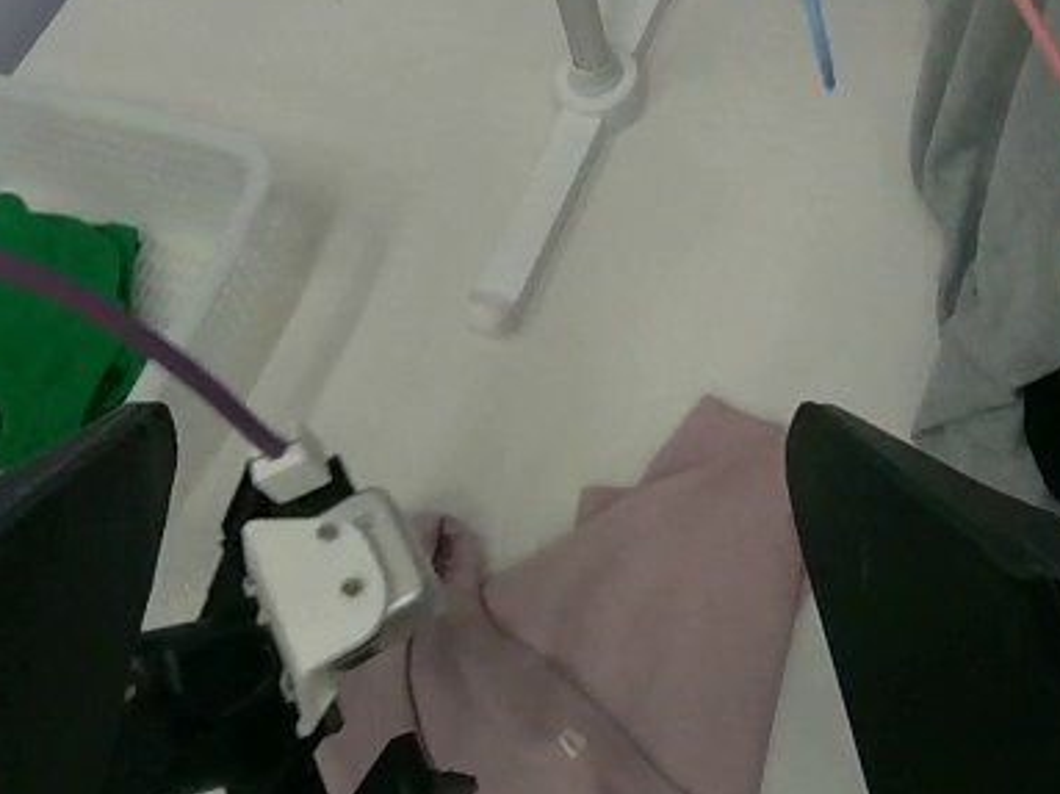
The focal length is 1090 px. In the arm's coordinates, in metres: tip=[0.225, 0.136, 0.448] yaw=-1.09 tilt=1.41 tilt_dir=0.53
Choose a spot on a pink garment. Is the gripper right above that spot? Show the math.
Pink garment: pixel (599, 681)
Spot straight below the gripper: (745, 776)
Error right in the picture ≈ -0.066 m
Error up in the picture ≈ 0.047 m
Picture right, in the arm's axes = (cos(yaw), sin(yaw)) = (cos(-1.09), sin(-1.09)) = (0.462, -0.887)
Picture up, in the arm's axes = (-sin(yaw), cos(yaw)) = (0.887, 0.462)
Move = error right × picture right + error up × picture up = -0.066 × (0.462, -0.887) + 0.047 × (0.887, 0.462) = (0.011, 0.080) m
New position = tip + move = (0.225, 0.136) + (0.011, 0.080) = (0.236, 0.216) m
Length of the move = √(0.011² + 0.080²) = 0.081 m
Lined up (within 0.02 m)? 0.081 ≥ 0.02, so no
